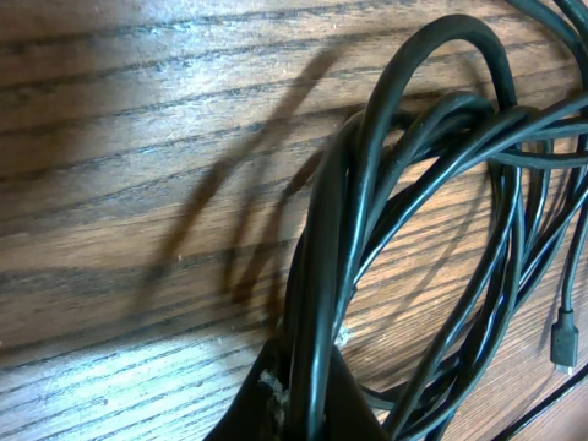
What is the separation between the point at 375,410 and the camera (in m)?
0.153

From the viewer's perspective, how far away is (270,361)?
3.15 inches

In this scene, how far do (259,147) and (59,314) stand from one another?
0.051 meters

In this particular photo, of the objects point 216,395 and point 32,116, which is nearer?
point 32,116

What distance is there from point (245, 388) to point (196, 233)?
0.033m

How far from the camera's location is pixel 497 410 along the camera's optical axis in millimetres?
225

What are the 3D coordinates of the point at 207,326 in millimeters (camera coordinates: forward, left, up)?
(96, 21, -25)

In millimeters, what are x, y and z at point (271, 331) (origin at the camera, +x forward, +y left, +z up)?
(107, 6, -30)

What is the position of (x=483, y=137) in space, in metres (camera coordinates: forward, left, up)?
(0.101, -0.049, 0.022)

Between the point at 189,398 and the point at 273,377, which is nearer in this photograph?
the point at 273,377

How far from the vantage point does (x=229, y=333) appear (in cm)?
10.1

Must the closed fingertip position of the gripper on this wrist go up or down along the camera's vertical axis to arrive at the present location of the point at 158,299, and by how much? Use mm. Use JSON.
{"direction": "up", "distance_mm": 17}

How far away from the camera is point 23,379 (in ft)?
0.260

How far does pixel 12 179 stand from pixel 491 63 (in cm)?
11.1

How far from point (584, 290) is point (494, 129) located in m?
0.179

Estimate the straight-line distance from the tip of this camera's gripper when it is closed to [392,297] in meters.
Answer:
0.046

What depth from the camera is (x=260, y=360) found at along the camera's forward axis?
80 mm

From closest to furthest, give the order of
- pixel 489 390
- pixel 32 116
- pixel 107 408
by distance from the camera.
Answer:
pixel 32 116
pixel 107 408
pixel 489 390

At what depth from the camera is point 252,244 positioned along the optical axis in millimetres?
94

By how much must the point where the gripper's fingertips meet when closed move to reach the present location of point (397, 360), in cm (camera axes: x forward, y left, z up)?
(5.1, -3.6, -1.8)

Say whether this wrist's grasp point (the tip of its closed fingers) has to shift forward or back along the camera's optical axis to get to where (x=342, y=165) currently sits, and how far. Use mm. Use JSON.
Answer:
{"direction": "back", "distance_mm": 19}

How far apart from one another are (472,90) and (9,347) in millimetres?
124

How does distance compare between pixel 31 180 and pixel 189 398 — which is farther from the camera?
pixel 189 398

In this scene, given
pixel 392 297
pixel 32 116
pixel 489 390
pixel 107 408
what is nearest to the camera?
pixel 32 116

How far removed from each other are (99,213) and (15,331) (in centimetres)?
2.7

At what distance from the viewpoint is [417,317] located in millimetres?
142

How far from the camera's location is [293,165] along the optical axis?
0.298 feet
